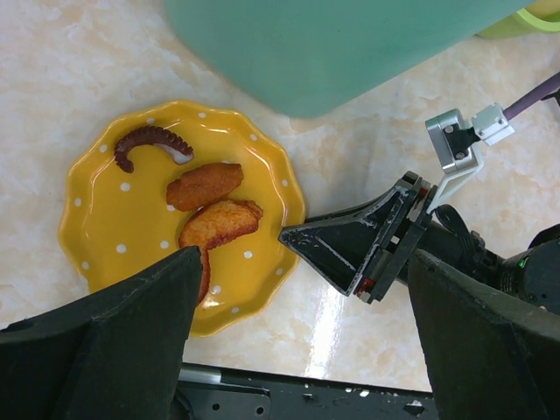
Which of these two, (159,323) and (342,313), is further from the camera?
(342,313)

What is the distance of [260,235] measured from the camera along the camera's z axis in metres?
0.35

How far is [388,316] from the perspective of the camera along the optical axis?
15.13 inches

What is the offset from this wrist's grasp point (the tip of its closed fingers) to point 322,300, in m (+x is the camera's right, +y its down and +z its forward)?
(0.033, 0.069, 0.219)

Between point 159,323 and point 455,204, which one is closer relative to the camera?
point 159,323

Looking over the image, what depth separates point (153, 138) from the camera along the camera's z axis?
1.019 feet

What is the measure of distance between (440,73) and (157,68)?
29.0cm

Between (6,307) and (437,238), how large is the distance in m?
0.34

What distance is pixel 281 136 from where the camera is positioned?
0.36 meters

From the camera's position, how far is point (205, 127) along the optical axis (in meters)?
0.33

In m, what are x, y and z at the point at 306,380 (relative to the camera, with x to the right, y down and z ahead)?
(0.026, 0.165, 0.363)

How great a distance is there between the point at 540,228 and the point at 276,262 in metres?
0.33

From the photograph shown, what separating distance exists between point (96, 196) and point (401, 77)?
0.31m

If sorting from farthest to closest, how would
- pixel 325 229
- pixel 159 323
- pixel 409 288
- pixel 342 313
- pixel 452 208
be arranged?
pixel 342 313
pixel 325 229
pixel 452 208
pixel 409 288
pixel 159 323

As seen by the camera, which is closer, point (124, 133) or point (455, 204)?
point (124, 133)

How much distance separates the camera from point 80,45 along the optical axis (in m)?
0.32

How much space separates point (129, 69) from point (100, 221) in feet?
0.43

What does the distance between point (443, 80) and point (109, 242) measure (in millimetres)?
369

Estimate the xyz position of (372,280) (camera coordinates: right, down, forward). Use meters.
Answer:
(0.071, 0.054, 0.286)

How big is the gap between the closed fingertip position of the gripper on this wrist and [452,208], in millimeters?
165

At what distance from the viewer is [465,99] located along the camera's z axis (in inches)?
16.06

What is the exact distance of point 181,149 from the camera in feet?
1.03

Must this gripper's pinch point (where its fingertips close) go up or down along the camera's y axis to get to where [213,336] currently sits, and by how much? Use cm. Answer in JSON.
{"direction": "down", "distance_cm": 9.5}

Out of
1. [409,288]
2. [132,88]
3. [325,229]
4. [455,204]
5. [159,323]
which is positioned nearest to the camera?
[159,323]

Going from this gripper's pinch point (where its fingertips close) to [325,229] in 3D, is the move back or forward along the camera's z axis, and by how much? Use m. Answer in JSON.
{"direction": "forward", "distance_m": 0.156}

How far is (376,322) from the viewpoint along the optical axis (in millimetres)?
381

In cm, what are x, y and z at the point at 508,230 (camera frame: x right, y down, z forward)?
(26.5, 2.4, 42.0)
